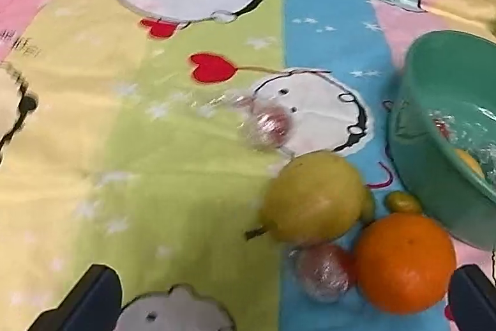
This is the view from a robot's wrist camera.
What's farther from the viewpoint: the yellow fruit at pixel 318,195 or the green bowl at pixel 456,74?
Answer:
Looks like the green bowl.
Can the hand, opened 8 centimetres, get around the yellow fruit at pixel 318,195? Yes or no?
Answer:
Yes.
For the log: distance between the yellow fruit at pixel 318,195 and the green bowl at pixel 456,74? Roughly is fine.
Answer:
My estimate is 23 centimetres.
